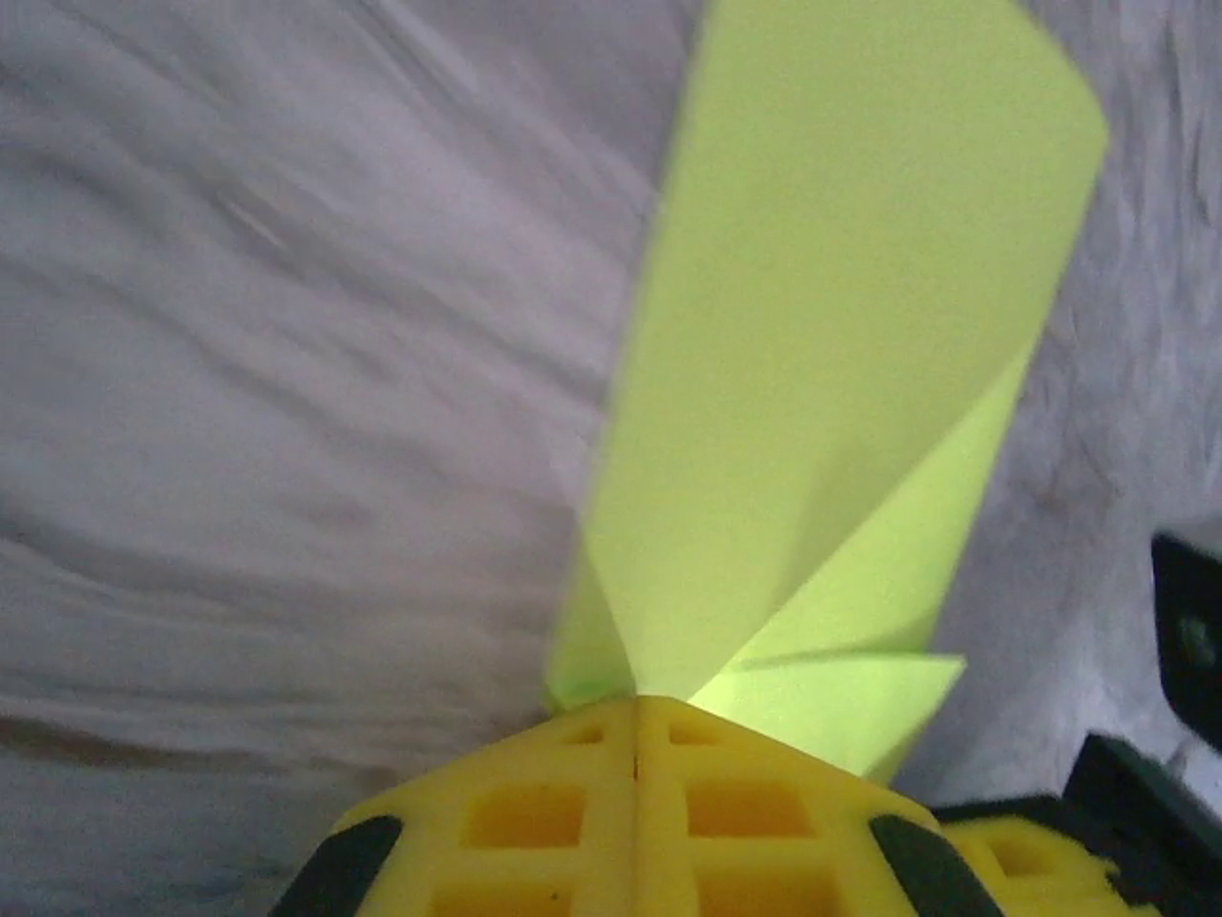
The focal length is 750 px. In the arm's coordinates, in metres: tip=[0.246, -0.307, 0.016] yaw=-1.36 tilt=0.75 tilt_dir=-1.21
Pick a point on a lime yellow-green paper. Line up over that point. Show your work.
Lime yellow-green paper: pixel (884, 161)
Going straight down, the gripper lands at: (619, 732)
Gap right in the image ≈ 0.043 m
Gap up in the image ≈ 0.067 m
Image right, in the arm's axes = (cos(yaw), sin(yaw)) = (cos(-1.36), sin(-1.36)) = (0.209, -0.978)
Image up, in the arm's axes = (-sin(yaw), cos(yaw)) = (0.978, 0.209)
Move = gap right × image right + gap up × image up = 0.043 × (0.209, -0.978) + 0.067 × (0.978, 0.209) = (0.075, -0.028) m
New position = tip + move = (0.246, -0.307) + (0.075, -0.028) = (0.321, -0.335) m
Distance to move = √(0.075² + (-0.028)²) = 0.080 m
Lined up before moving (within 0.02 m)? 0.080 ≥ 0.02, so no
